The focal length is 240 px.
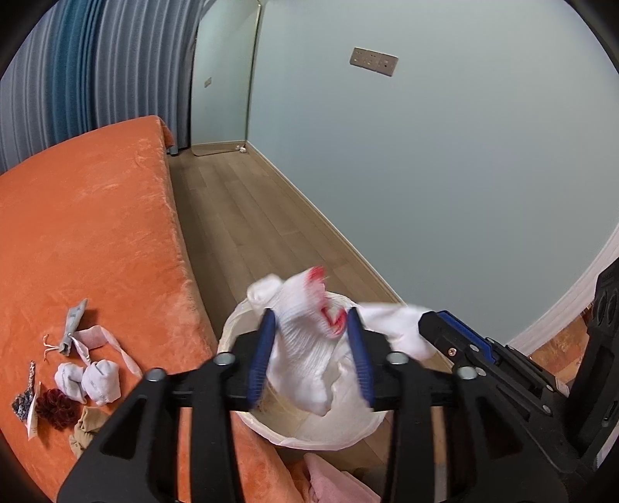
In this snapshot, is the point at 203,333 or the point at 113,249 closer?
the point at 203,333

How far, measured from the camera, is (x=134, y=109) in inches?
44.97

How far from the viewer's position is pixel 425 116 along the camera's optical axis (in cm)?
66.7

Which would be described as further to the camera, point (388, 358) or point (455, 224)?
point (455, 224)

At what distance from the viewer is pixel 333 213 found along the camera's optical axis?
122.8 cm

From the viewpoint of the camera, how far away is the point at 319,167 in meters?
1.21

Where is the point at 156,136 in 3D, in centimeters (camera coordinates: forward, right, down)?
(78.1, -66.7, -49.5)

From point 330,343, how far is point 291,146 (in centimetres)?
142.2

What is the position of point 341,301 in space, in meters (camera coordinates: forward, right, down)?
(0.375, 0.050, 0.081)

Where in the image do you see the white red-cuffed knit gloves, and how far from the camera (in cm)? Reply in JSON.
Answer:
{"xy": [306, 349], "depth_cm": 13.7}

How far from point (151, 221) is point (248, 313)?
1.082 ft

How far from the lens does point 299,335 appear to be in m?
0.13

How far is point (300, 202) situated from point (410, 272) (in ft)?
2.56

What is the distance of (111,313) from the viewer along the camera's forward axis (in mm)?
275

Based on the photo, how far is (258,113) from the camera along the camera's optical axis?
160.3cm

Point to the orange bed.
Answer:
(85, 216)

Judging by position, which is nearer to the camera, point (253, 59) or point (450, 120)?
point (450, 120)

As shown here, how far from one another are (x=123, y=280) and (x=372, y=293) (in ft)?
3.24

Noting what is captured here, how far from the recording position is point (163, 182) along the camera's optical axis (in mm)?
576
